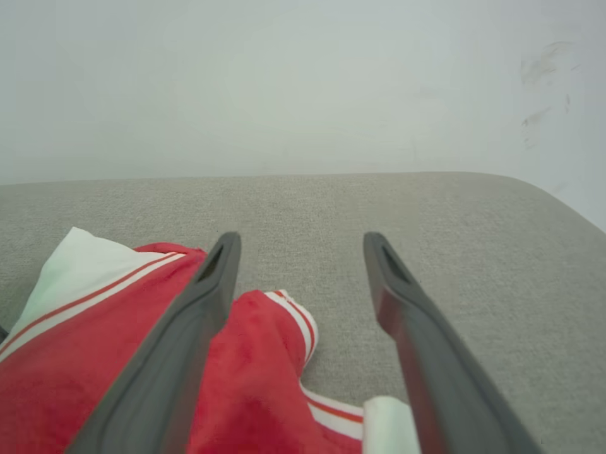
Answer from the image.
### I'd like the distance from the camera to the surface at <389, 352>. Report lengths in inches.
roughly 7.2 in

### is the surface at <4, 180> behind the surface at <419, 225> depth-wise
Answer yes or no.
yes

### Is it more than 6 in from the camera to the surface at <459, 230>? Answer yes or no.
yes

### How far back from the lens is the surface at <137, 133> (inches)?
roughly 20.3 in

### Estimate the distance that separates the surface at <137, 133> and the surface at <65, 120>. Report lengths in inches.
roughly 4.8 in

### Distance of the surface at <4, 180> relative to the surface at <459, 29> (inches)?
roughly 32.8 in

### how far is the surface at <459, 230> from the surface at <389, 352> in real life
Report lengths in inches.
roughly 6.1 in

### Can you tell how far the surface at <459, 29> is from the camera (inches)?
roughly 17.7 in

